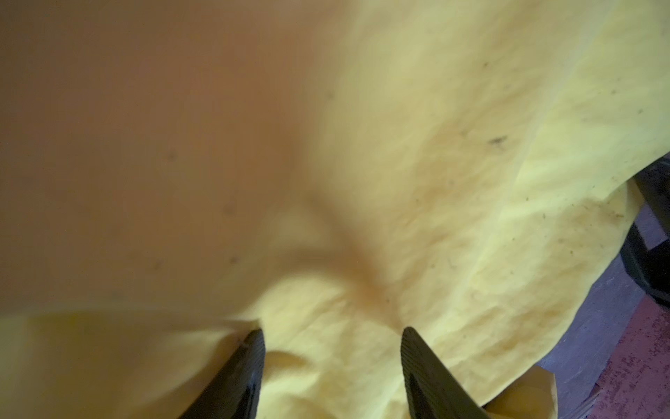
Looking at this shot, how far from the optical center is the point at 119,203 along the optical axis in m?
0.065

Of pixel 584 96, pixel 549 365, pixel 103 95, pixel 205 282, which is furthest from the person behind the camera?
pixel 549 365

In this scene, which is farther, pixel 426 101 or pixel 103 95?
pixel 426 101

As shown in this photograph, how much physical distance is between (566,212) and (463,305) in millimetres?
77

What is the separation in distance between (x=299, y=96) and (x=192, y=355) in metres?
0.089

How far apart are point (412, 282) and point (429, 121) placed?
6.2 centimetres

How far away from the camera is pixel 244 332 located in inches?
3.43

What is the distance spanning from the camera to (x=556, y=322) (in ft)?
0.442

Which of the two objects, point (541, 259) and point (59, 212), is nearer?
point (59, 212)

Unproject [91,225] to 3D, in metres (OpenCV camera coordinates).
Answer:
(-0.065, 0.004, 0.063)

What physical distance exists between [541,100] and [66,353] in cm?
17.6

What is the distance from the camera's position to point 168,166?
67 mm

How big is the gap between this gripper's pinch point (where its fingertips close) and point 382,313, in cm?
2.6

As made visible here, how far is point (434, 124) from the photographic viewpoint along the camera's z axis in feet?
0.271

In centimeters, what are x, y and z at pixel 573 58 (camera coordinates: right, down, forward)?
(8.8, -5.1, 8.6)

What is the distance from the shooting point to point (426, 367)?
0.072 meters

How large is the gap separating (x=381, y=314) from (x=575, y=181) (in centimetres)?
12.0

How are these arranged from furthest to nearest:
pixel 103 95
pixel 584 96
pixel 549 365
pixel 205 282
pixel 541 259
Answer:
pixel 549 365
pixel 541 259
pixel 584 96
pixel 205 282
pixel 103 95

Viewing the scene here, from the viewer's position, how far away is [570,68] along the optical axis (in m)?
0.088

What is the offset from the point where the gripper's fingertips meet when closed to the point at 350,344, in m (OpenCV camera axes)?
(0.009, 0.005, 0.009)

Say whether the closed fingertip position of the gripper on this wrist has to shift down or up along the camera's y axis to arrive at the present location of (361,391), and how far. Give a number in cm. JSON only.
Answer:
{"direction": "down", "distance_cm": 2.9}

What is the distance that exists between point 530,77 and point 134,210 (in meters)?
0.133

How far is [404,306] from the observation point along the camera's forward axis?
10.5 cm

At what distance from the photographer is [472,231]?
0.102 metres

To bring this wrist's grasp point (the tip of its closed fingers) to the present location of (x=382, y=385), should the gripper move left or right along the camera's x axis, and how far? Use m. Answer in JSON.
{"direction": "right", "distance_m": 0.025}

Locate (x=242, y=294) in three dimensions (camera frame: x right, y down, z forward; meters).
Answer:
(-0.031, 0.028, 0.082)

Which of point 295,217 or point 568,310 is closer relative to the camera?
point 295,217
